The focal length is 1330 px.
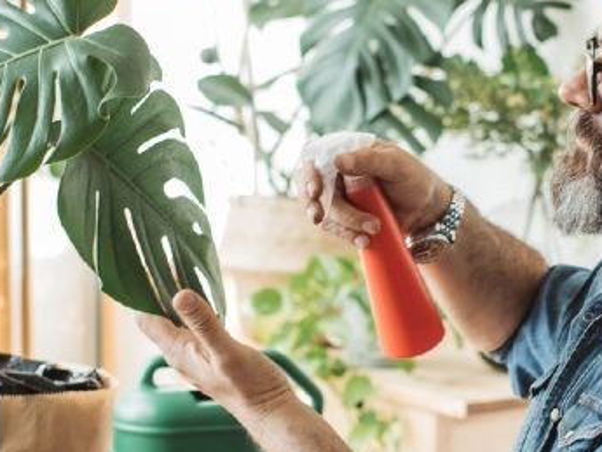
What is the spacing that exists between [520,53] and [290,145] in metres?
0.84

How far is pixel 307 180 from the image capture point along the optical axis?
148cm

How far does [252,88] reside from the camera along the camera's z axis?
3.13 m

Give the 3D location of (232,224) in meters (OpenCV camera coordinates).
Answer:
(-0.15, 0.00, 2.89)

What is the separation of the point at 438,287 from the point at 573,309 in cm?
19

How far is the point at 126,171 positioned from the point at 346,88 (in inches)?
57.2

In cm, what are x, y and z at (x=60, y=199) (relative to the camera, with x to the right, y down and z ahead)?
(-24, -3, 132)

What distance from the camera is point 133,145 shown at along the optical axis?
1376 millimetres

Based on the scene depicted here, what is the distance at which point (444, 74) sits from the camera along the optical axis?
310cm

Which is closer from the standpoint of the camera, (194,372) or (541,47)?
(194,372)

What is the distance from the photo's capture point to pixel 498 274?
1748mm

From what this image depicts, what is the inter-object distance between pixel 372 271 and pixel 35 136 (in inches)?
16.4

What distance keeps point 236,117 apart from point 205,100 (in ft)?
0.43

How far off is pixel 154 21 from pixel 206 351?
250 centimetres

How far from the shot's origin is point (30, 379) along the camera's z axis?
138 cm

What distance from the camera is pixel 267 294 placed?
2785mm

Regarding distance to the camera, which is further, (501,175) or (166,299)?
(501,175)

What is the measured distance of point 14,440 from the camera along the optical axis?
4.33 ft

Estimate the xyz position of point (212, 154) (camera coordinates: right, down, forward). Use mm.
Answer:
(-239, -192, 3588)

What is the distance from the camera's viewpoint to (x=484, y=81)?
275cm
